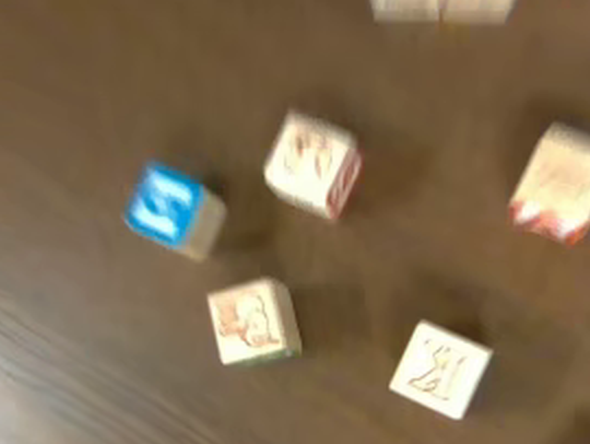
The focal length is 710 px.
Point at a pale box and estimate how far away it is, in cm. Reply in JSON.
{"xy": [442, 364], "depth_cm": 29.4}
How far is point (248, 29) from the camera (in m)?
0.366
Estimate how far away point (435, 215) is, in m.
0.331
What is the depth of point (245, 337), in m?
0.316
